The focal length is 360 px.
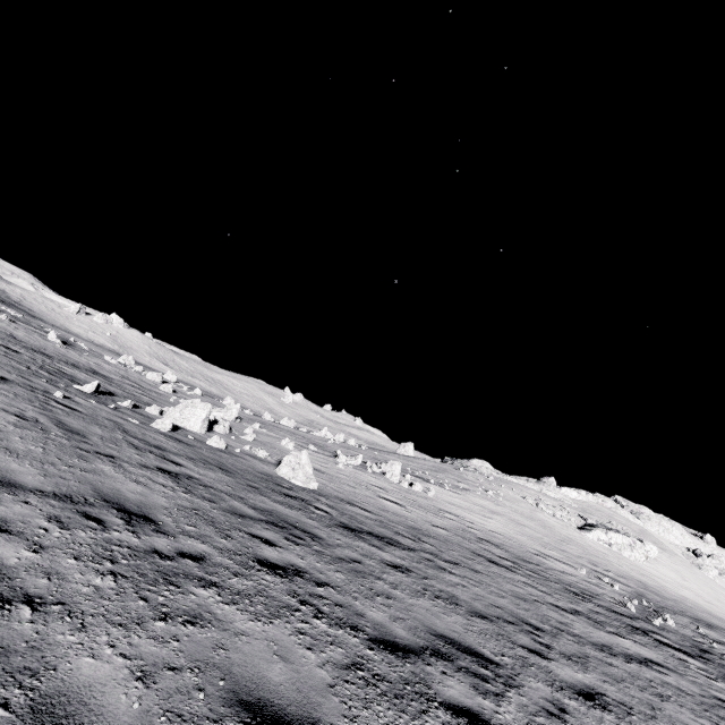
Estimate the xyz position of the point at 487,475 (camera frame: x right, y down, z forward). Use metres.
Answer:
(19.19, 17.28, 55.56)

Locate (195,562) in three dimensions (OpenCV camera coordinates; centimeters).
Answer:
(-224, 268, 487)

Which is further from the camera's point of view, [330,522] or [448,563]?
[448,563]

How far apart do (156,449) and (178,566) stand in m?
6.45

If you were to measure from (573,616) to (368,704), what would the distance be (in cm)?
1144

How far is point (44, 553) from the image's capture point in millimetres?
3709

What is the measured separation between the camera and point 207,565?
4922 millimetres

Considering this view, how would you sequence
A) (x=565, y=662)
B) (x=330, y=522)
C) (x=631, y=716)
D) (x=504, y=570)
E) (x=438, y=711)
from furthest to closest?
(x=504, y=570)
(x=330, y=522)
(x=565, y=662)
(x=631, y=716)
(x=438, y=711)

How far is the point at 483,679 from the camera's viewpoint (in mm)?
5188

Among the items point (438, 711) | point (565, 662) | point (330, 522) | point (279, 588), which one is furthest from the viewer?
point (330, 522)

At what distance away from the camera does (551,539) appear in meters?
31.3

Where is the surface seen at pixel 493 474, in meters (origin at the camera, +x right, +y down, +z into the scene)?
(21.93, 18.70, 60.75)

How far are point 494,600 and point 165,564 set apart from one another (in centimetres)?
874

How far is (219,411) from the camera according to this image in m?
26.4

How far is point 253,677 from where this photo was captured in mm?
3279

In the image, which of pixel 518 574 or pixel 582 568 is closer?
pixel 518 574

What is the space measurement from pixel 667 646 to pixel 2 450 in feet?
66.1

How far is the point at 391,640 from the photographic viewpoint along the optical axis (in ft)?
16.8

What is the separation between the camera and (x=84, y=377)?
17.4 meters

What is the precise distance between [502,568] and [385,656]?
474 inches

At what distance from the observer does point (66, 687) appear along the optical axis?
2453 millimetres

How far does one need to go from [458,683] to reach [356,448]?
39.3 metres

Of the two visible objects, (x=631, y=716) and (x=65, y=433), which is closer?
(x=631, y=716)
